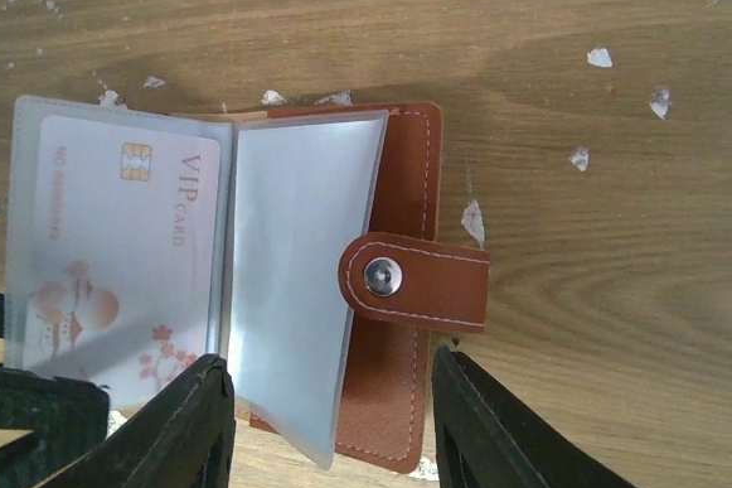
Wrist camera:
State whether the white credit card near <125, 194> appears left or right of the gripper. Going by the photo, left.
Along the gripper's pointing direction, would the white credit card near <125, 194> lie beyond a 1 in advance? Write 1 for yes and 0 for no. 1
